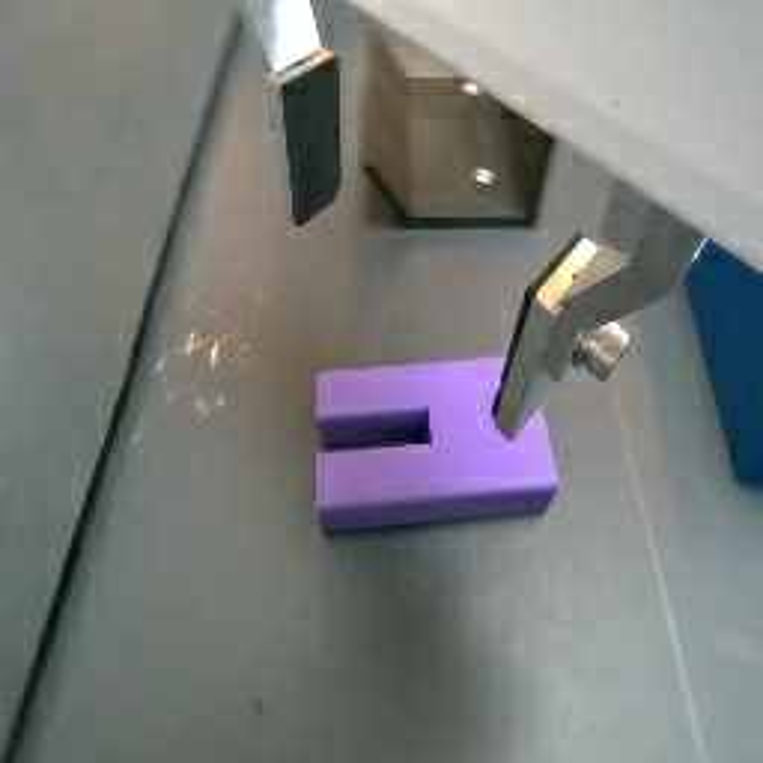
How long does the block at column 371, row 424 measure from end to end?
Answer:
It measures roughly 3.9 inches.
